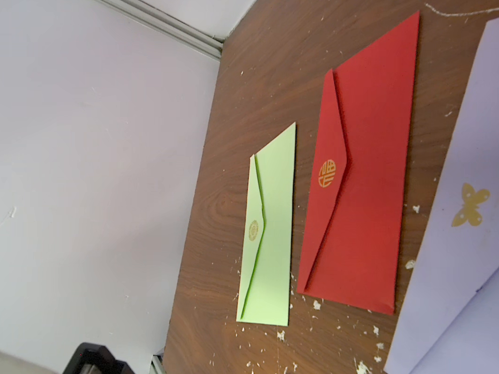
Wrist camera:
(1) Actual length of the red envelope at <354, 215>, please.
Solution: 0.245 m or so.
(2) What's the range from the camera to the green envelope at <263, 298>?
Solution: It's about 0.403 m away.
